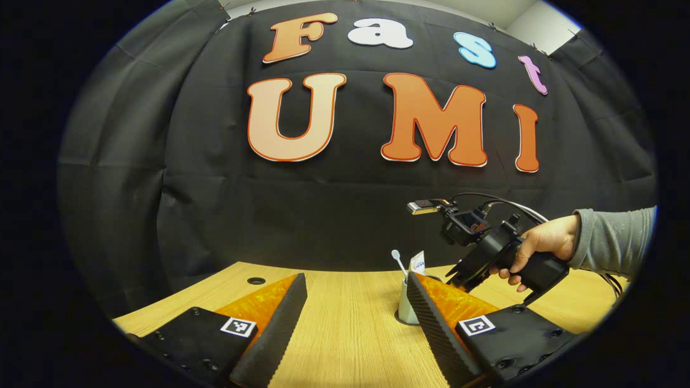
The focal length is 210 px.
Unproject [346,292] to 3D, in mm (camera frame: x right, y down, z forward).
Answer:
(1, 312, 502)

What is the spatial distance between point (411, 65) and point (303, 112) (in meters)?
0.407

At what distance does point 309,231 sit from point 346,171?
235 millimetres

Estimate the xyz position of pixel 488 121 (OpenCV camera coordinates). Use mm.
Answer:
(493, -282, 522)

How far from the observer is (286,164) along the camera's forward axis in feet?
1.897

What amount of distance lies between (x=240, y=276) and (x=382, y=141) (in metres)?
0.646

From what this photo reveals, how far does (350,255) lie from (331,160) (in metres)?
0.338

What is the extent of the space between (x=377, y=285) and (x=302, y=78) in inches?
30.67

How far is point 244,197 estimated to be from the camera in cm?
60.1

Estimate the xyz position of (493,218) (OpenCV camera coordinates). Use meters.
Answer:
(0.539, 0.106, 0.584)

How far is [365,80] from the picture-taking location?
53.7cm

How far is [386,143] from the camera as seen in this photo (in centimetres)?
54.5

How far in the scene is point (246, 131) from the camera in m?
0.582

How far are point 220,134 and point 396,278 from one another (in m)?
0.791

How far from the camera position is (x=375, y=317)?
38.1cm

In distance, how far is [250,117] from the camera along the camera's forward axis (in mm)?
569

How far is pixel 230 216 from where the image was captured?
1.993ft

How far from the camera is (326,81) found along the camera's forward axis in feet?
1.779
